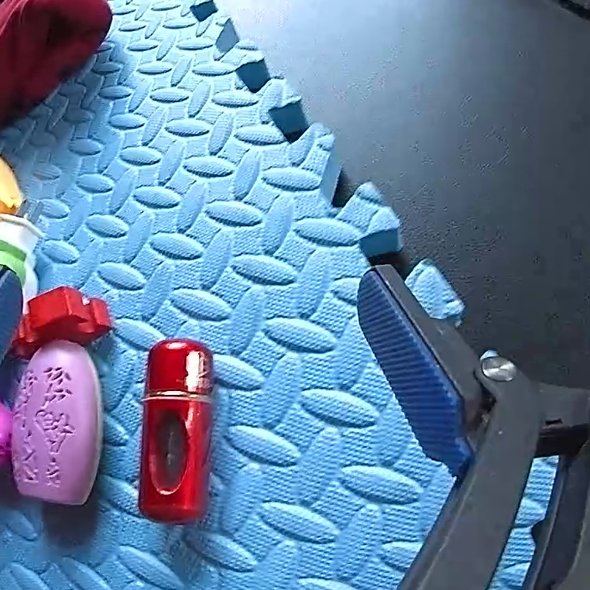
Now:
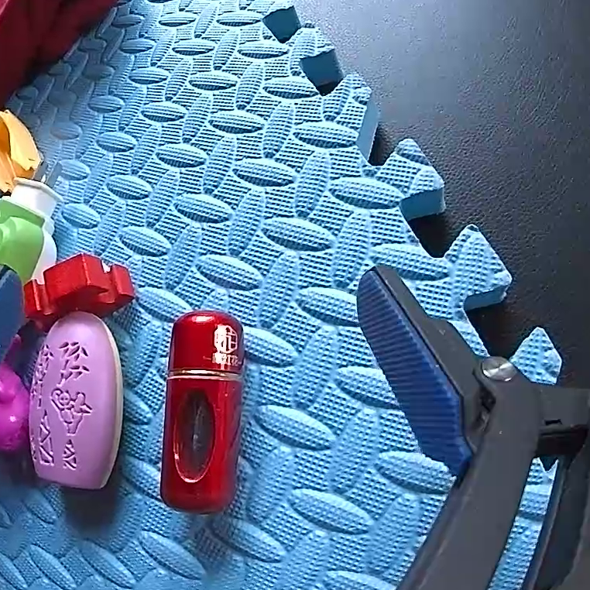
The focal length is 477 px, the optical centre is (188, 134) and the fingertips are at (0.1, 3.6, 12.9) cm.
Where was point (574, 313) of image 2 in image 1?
[525, 338]
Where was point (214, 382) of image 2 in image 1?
[187, 403]
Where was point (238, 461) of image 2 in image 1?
[209, 477]
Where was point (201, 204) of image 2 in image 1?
[175, 242]
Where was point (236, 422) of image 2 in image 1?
[208, 441]
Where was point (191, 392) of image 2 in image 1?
[166, 412]
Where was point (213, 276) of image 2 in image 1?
[185, 308]
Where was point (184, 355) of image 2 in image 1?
[160, 379]
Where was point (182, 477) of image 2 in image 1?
[158, 490]
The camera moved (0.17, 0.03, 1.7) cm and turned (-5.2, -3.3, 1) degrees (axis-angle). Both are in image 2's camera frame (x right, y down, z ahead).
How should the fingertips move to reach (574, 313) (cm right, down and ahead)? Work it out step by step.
In image 1: (525, 338)
Lens distortion: large, but it has little effect on this depth
With the camera's turn undone = (525, 338) rotated by (5.2, 3.3, -1) degrees = (559, 290)
Shift in y = 290 − 313 = -23 px
Pixels from centre = 290 − 134 = 156 px
Depth = (focal length × move down − pixels from centre × move ahead) / shift = (477 × 0.03 − 156 × 1.7) / (-23) = (14.31 − 265.2) / (-23) = -250.89 / (-23) = 10.9 cm
Right of the camera ≈ 12.6 cm
Down from the camera ≈ 5.8 cm
Offset = (right, down, depth) − fingertips = (12.6, 5.8, 10.9) − (0.1, 3.6, 12.9) = (12.5, 2.2, -2.0) cm
Would closing now pinch that exact spot? no
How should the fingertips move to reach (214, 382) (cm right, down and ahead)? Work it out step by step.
In image 1: (187, 403)
Lens distortion: too large to triangulate
Depth by eye ≈ 14.0 cm
Right of the camera ≈ 0.8 cm
Down from the camera ≈ 8.1 cm
Offset = (right, down, depth) − fingertips = (0.8, 8.1, 14.0) − (0.1, 3.6, 12.9) = (0.7, 4.5, 1.1) cm
Would closing now pinch that exact spot? no
